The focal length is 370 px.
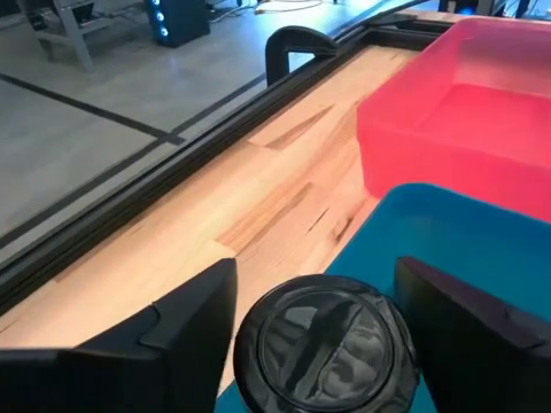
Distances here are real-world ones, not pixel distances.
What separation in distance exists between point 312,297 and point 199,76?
283.7 cm

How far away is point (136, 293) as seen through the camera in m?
0.24

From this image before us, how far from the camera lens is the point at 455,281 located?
0.286 ft

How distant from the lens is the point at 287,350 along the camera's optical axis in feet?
0.28

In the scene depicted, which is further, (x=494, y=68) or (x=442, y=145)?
(x=494, y=68)

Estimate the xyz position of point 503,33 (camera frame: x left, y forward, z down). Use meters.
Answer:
(-0.239, 0.380, -0.181)

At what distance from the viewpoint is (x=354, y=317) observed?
0.292ft

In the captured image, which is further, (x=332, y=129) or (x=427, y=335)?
(x=332, y=129)

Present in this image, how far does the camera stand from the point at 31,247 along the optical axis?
0.832ft

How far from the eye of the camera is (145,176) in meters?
0.31

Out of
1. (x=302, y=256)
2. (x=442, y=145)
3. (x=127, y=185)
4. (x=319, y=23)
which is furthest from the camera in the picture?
(x=319, y=23)

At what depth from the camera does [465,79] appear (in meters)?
0.41

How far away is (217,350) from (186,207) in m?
0.22

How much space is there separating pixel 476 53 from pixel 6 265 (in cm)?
47.3

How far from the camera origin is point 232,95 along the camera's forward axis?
7.885 feet

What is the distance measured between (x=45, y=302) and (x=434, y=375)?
0.791 feet

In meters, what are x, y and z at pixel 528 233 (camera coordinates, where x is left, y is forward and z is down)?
(-0.118, 0.168, 0.013)

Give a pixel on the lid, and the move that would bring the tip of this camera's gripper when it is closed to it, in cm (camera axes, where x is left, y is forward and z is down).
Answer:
(323, 349), offset (0.3, -2.5, 1.2)
